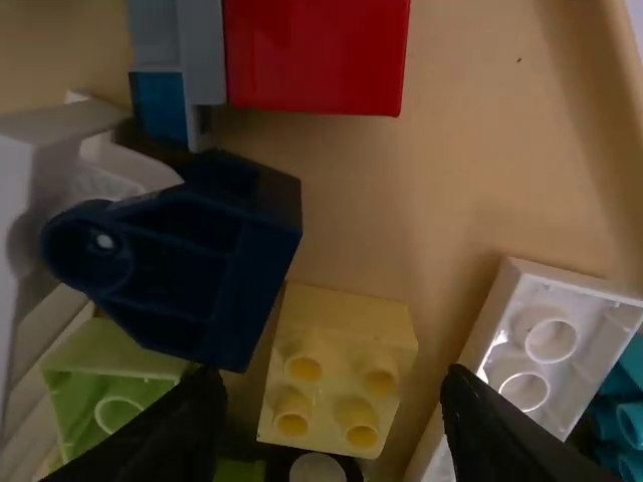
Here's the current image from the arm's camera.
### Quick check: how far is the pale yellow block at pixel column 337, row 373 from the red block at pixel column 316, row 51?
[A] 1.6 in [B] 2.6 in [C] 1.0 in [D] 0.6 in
B

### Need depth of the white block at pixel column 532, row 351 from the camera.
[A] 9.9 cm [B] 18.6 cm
A

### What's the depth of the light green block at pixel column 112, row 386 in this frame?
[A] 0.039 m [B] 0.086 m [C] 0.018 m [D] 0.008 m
B

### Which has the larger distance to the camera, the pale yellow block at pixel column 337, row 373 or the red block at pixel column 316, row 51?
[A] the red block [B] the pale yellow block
B

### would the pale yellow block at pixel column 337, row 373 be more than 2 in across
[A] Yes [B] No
B

